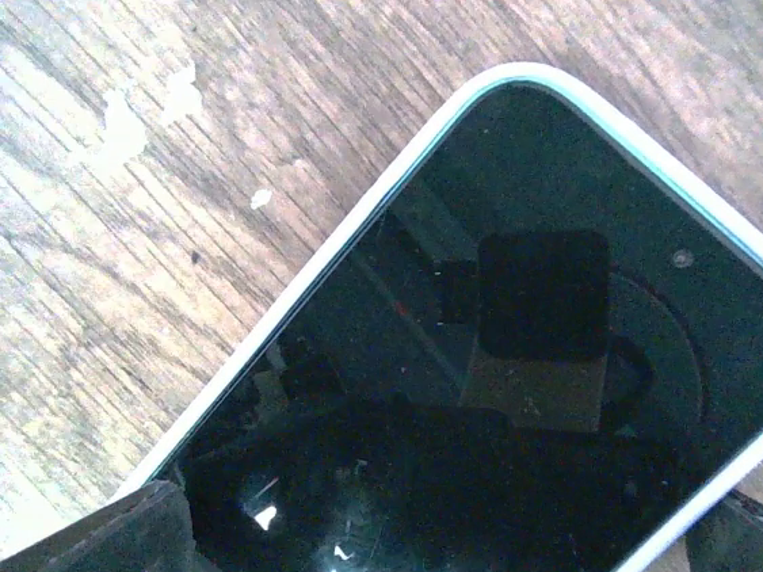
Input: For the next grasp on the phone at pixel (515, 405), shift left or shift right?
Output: right
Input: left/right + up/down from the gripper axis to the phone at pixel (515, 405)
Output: 1.3 cm right; 2.0 cm up
